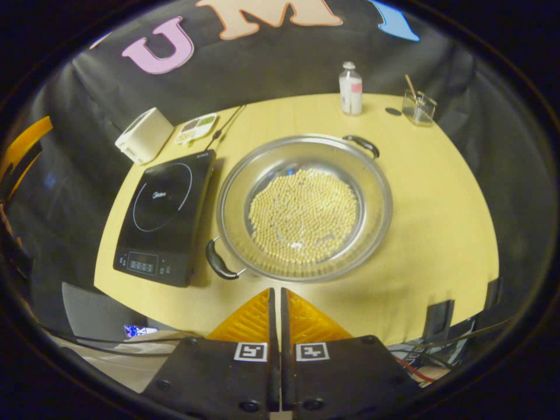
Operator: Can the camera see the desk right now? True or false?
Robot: true
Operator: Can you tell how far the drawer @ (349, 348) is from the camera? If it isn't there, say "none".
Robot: none
